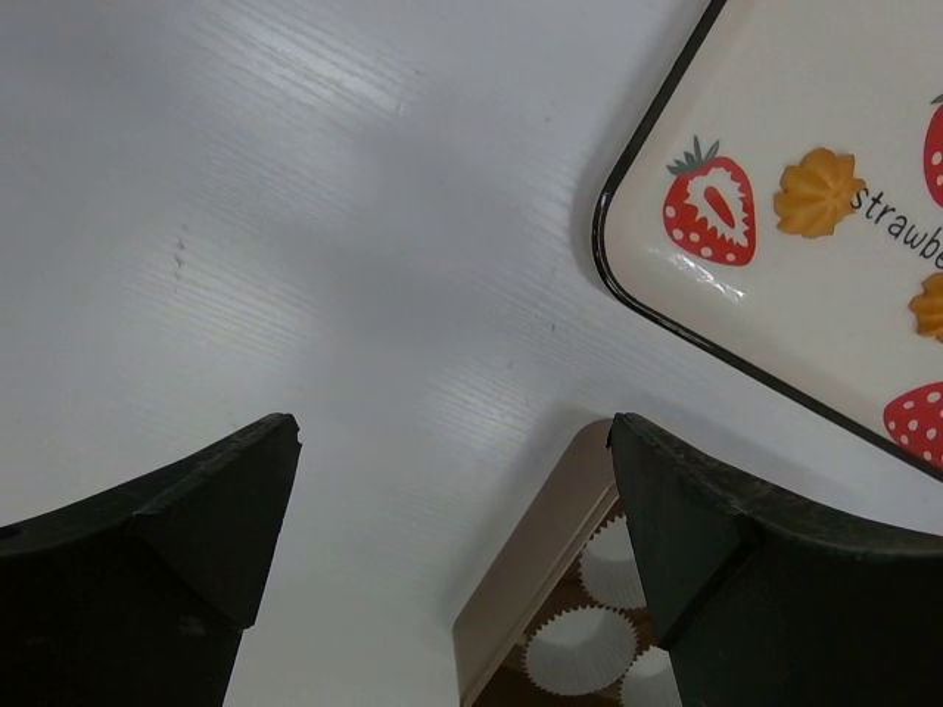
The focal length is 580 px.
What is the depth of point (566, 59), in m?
0.253
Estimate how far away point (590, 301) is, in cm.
29.4
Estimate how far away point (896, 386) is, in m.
0.333
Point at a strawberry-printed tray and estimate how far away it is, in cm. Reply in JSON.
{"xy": [768, 224], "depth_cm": 28.9}
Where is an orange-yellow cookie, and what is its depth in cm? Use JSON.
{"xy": [819, 184], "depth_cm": 28.3}
